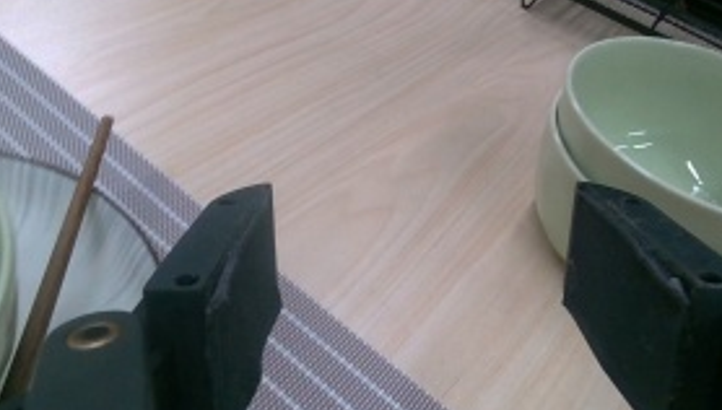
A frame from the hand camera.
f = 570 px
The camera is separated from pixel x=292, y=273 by 9.6 inches.
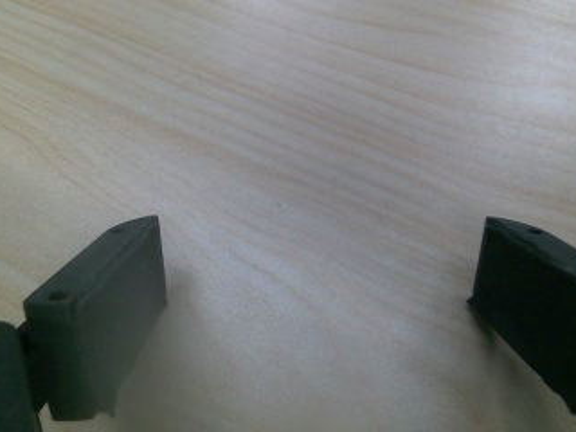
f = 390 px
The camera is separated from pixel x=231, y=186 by 4.6 inches.
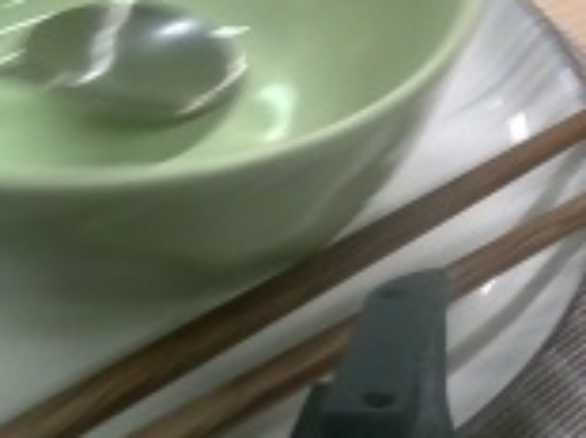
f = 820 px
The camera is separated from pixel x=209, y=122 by 7.7 inches.
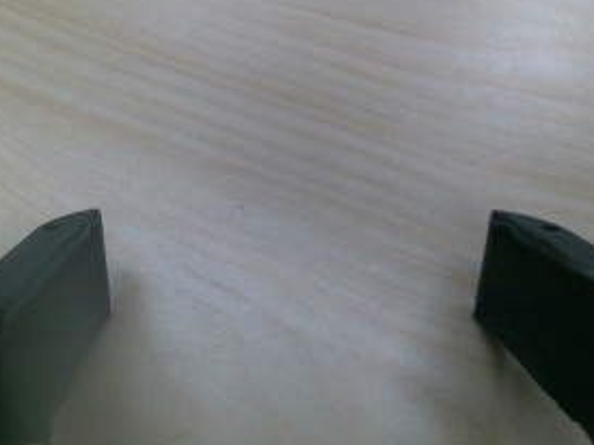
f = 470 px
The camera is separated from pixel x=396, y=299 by 4.2 inches.
